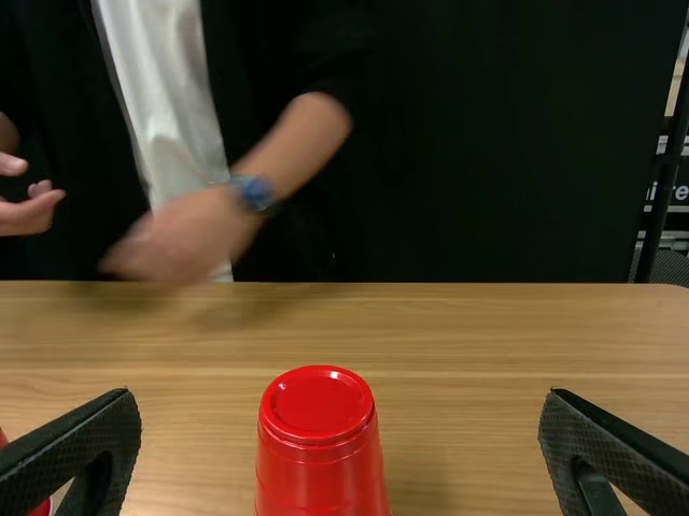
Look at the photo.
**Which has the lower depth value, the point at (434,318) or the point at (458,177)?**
the point at (434,318)

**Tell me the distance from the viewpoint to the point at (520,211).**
0.853 m

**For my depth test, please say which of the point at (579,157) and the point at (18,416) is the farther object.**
the point at (579,157)

